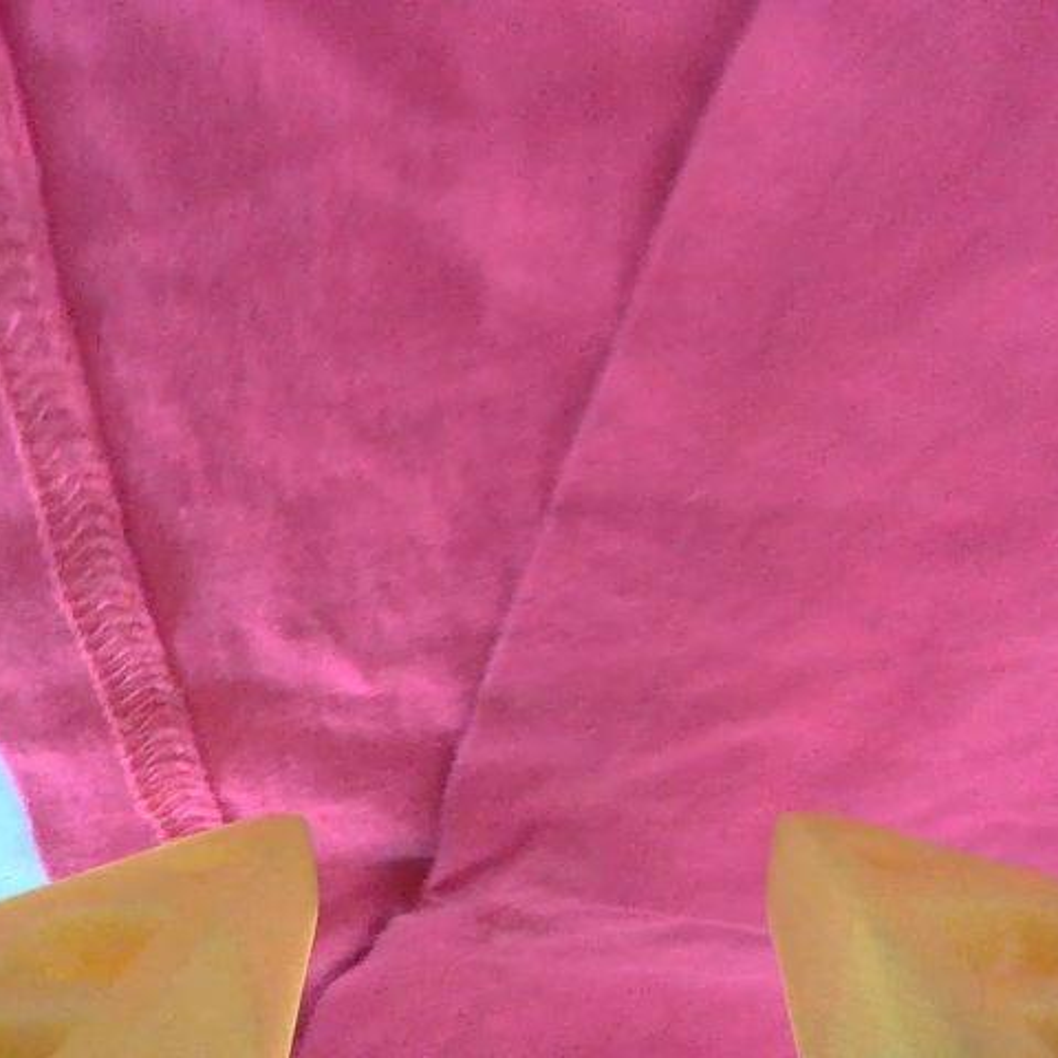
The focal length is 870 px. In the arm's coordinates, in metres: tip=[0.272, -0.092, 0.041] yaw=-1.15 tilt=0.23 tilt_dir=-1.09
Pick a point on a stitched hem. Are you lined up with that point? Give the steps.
Stitched hem: pixel (65, 488)
Going straight down, the gripper lands at: (500, 733)
Gap right in the picture ≈ -0.044 m
Gap up in the picture ≈ 0.038 m
Picture right, in the arm's axes = (cos(yaw), sin(yaw)) = (cos(-1.15), sin(-1.15)) = (0.408, -0.913)
Picture up, in the arm's axes = (-sin(yaw), cos(yaw)) = (0.913, 0.408)
Move = gap right · picture right + gap up · picture up = -0.044 · (0.408, -0.913) + 0.038 · (0.913, 0.408) = (0.017, 0.056) m
New position = tip + move = (0.272, -0.092) + (0.017, 0.056) = (0.289, -0.036) m
Length of the move = √(0.017² + 0.056²) = 0.059 m
Lined up (within 0.02 m)? 0.059 ≥ 0.02, so no
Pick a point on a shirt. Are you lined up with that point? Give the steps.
Shirt: pixel (768, 441)
Going straight down, the gripper lands at: (500, 733)
Gap right in the picture ≈ 0.032 m
Gap up in the picture ≈ 0.037 m
Picture right, in the arm's axes = (cos(yaw), sin(yaw)) = (cos(-1.15), sin(-1.15)) = (0.408, -0.913)
Picture up, in the arm's axes = (-sin(yaw), cos(yaw)) = (0.913, 0.408)
Move = gap right · picture right + gap up · picture up = 0.032 · (0.408, -0.913) + 0.037 · (0.913, 0.408) = (0.047, -0.014) m
New position = tip + move = (0.272, -0.092) + (0.047, -0.014) = (0.319, -0.106) m
Length of the move = √(0.047² + (-0.014)²) = 0.049 m
Lined up (within 0.02 m)? 0.049 ≥ 0.02, so no
